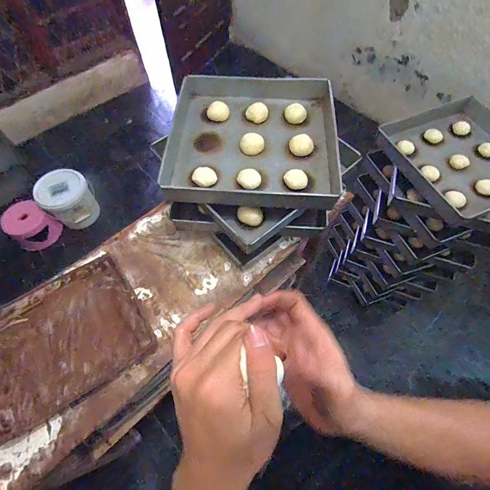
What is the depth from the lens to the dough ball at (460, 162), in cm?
96.9
